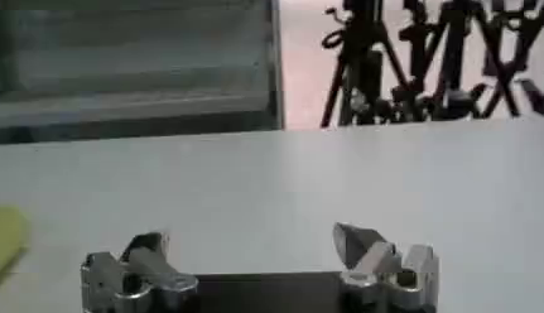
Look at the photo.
Question: Looking at this photo, would you say the point at column 201, row 253 is nearer to the camera than the point at column 309, row 182? Return a boolean.
Answer: True

Question: What's farther from the viewpoint: the point at column 526, row 212 or the point at column 254, row 81?
Answer: The point at column 254, row 81 is the farther one.

Question: Please estimate how far the point at column 201, row 253 lies from the point at column 526, row 212. [cm]
Answer: That's roughly 27.7 centimeters.

Question: Checking: how far is the point at column 76, row 91 from my camera right now in cm?
Answer: The point at column 76, row 91 sits about 124.6 centimeters away.

Question: Say how much deeper the point at column 466, row 91 sits than the point at column 19, row 259. [cm]
Answer: It's 92.1 centimeters deeper.

Question: I'd like to know the distance between the point at column 309, row 182 and the point at column 466, row 91. [cm]
Answer: Just about 100.0 centimeters.

Question: What is the Euclidean distance between the point at column 254, row 81 and the point at column 19, row 259 in cm?
Answer: About 92.0 centimeters, straight-line.

